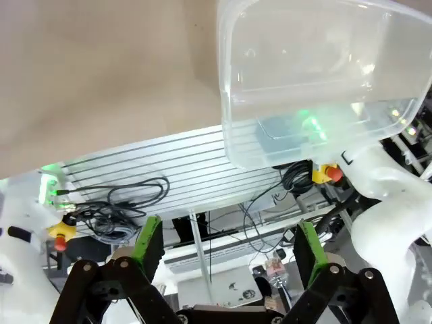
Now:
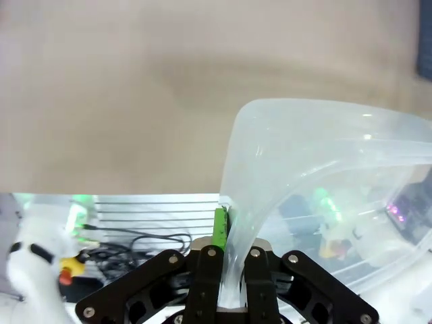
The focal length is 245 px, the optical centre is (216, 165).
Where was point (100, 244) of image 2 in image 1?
[77, 205]
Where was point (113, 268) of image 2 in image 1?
[101, 224]
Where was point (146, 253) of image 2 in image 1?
[129, 202]
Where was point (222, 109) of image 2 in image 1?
[118, 47]
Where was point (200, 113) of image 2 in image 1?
[95, 60]
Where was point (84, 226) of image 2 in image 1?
[57, 192]
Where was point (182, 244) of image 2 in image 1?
[160, 188]
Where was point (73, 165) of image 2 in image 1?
[7, 149]
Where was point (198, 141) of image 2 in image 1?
[106, 90]
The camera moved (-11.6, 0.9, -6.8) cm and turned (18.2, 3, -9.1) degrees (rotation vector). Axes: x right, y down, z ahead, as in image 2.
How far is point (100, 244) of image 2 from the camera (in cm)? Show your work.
In image 1: (77, 205)
Lens distortion: too large to triangulate
Depth by eye ≈ 55.5 cm
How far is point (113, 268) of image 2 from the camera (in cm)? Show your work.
In image 1: (101, 224)
Lens distortion: too large to triangulate
Depth by eye ≈ 65.8 cm
